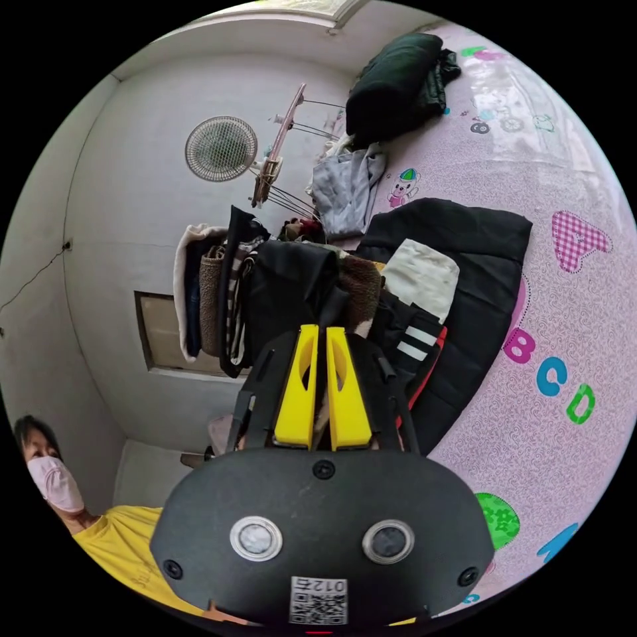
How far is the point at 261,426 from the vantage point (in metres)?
0.059

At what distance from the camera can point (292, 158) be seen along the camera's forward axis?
1.104 m

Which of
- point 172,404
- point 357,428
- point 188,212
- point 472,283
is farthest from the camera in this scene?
point 172,404

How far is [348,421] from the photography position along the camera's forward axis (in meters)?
0.062

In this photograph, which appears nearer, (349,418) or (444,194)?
(349,418)

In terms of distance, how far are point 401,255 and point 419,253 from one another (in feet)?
0.077

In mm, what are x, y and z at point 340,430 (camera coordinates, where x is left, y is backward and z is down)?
(-7, -60, 38)

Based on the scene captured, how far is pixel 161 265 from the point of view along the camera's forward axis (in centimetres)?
108.4

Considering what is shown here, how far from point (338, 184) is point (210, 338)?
0.683 meters

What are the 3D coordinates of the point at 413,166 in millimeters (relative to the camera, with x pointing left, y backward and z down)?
(-233, -329, -391)

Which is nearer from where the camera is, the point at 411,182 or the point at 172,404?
the point at 411,182

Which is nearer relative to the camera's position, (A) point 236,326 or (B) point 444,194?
(B) point 444,194

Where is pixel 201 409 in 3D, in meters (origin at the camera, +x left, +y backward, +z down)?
(1.444, -1.852, 1.046)

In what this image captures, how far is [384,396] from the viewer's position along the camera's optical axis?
7.1 centimetres

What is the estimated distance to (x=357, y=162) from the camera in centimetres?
46.5

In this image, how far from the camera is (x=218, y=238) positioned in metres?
0.468

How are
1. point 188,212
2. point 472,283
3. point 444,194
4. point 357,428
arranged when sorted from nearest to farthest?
point 357,428
point 472,283
point 444,194
point 188,212

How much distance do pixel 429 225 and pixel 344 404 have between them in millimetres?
303

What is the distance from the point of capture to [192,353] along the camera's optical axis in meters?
0.527

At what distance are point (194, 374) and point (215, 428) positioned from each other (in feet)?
2.189

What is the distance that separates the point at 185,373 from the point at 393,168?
7.641ft

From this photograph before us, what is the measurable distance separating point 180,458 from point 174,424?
90.5 centimetres

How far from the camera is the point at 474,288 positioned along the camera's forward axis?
18.5 cm
